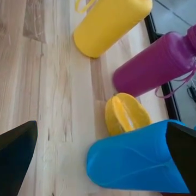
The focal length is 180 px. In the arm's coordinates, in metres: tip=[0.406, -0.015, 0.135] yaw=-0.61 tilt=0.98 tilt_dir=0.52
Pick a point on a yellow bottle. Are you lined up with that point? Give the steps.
Yellow bottle: at (111, 22)
Spot straight below the gripper: (29, 160)
Offset right in the image: about 0.072 m
Offset up in the image: about 0.201 m
Image right, in the arm's axes = (cos(yaw), sin(yaw)) = (cos(-0.61), sin(-0.61)) = (0.820, -0.573)
Image up, in the arm's axes = (-sin(yaw), cos(yaw)) = (0.573, 0.820)
Move = offset right * image right + offset up * image up = 0.072 * (0.820, -0.573) + 0.201 * (0.573, 0.820) = (0.174, 0.124) m
New position = tip + move = (0.406, -0.015) + (0.174, 0.124) = (0.580, 0.109) m
Distance to move = sqrt(0.174^2 + 0.124^2) = 0.214 m
Lined up (within 0.02 m)? 0.214 >= 0.02, so no
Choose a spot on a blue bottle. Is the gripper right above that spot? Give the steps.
Blue bottle: at (145, 158)
Spot straight below the gripper: (29, 160)
Offset right in the image: about 0.082 m
Offset up in the image: about -0.005 m
Image right, in the arm's axes = (cos(yaw), sin(yaw)) = (cos(-0.61), sin(-0.61)) = (0.820, -0.573)
Image up, in the arm's axes = (-sin(yaw), cos(yaw)) = (0.573, 0.820)
Move = offset right * image right + offset up * image up = 0.082 * (0.820, -0.573) + (-0.005) * (0.573, 0.820) = (0.064, -0.051) m
New position = tip + move = (0.406, -0.015) + (0.064, -0.051) = (0.470, -0.066) m
Distance to move = sqrt(0.064^2 + (-0.051)^2) = 0.082 m
Lined up (within 0.02 m)? 0.082 >= 0.02, so no
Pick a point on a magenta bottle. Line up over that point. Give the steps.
Magenta bottle: at (161, 59)
Spot straight below the gripper: (29, 160)
Offset right in the image: about 0.155 m
Offset up in the image: about 0.153 m
Image right, in the arm's axes = (cos(yaw), sin(yaw)) = (cos(-0.61), sin(-0.61)) = (0.820, -0.573)
Image up, in the arm's axes = (-sin(yaw), cos(yaw)) = (0.573, 0.820)
Move = offset right * image right + offset up * image up = 0.155 * (0.820, -0.573) + 0.153 * (0.573, 0.820) = (0.215, 0.037) m
New position = tip + move = (0.406, -0.015) + (0.215, 0.037) = (0.621, 0.022) m
Distance to move = sqrt(0.215^2 + 0.037^2) = 0.218 m
Lined up before the move (within 0.02 m)? 0.218 >= 0.02, so no
